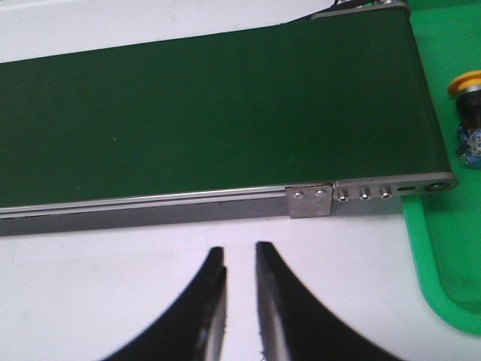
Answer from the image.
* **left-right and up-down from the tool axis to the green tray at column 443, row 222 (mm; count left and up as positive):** -158, -69
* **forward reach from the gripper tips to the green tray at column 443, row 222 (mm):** 165
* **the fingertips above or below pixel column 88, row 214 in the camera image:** below
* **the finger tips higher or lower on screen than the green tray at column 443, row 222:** lower
